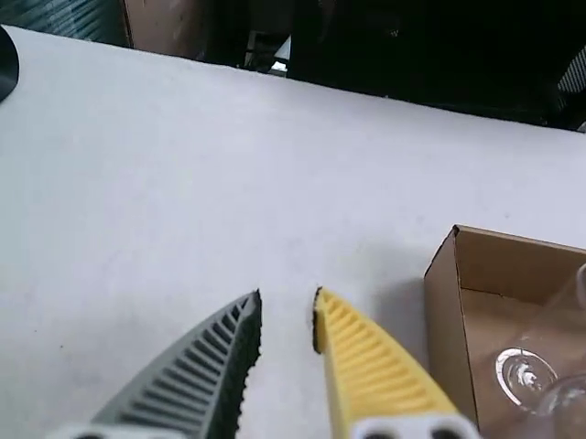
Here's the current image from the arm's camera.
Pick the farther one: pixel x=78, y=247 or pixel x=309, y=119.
pixel x=309, y=119
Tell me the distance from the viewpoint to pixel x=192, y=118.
37.1 cm
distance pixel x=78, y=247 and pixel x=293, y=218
14.3 cm
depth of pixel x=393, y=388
8.9 cm
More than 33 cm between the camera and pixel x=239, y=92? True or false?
true
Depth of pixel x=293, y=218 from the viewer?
30.3 cm
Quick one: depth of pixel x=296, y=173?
33.8 cm
